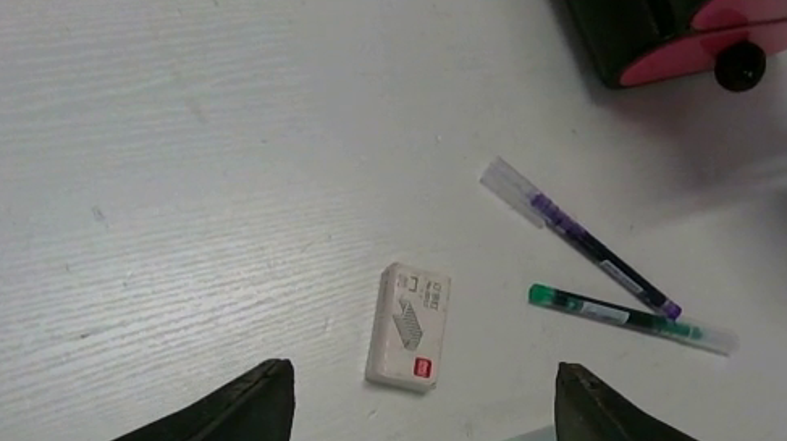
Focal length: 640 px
Query: Judging from the image, how far is the marker at x=500, y=178 from the black round knob at x=740, y=65? (in inches) Number only.
Result: 6.9
Query: Planning a pinch grasp on the black round knob at x=740, y=65: how wide is it? (in inches) Number only.
Result: 1.1
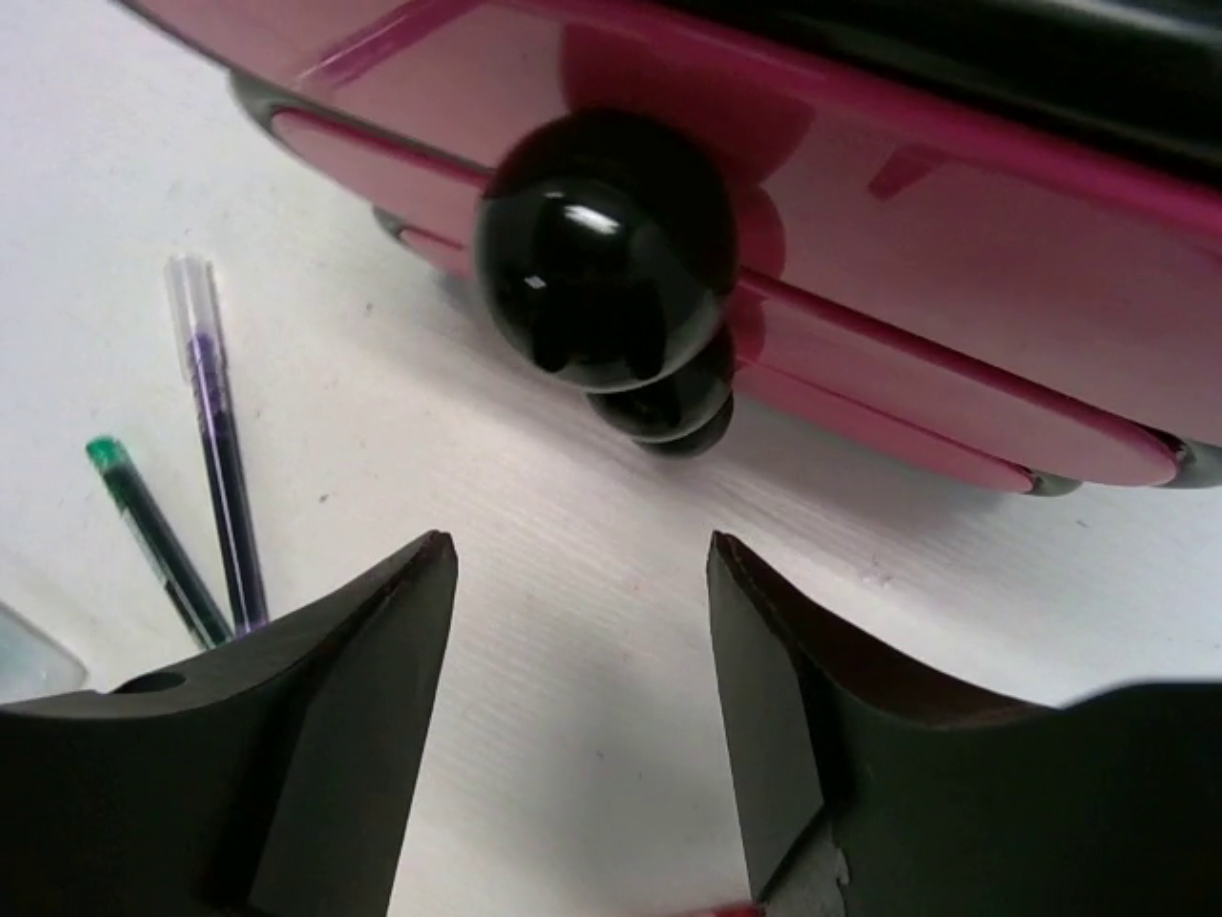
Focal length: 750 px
Query: Judging from the image, how far is the black round knob at x=604, y=230 from the green pen at x=172, y=564? (in inches) Number only.
Result: 9.5
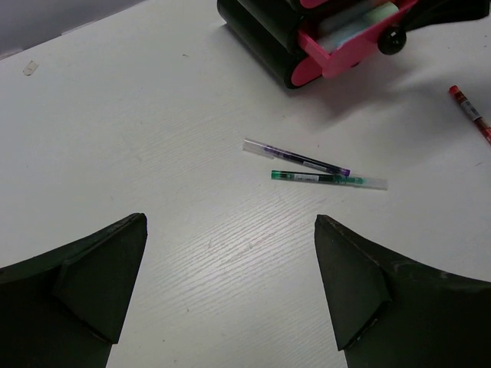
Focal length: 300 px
Query: Judging from the image, how far is the marker at x=370, y=183 from the black round knob at x=393, y=38? (in inches) Number only.
Result: 6.6
